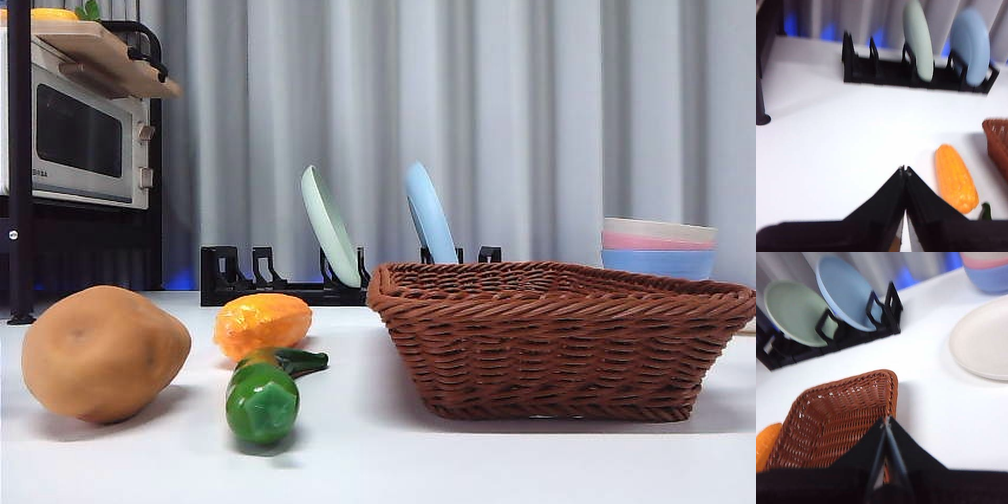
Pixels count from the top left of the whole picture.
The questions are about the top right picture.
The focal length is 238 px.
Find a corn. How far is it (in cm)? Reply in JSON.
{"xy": [956, 178], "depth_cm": 35.2}
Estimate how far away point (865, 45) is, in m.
0.732
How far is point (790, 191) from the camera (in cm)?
32.1
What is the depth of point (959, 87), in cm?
64.4
